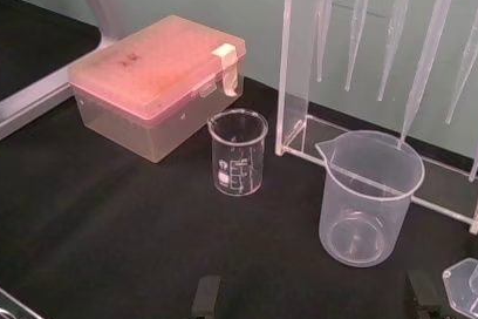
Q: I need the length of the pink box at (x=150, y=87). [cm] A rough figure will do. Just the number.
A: 14
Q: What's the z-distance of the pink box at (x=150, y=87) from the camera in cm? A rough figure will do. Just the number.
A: 33
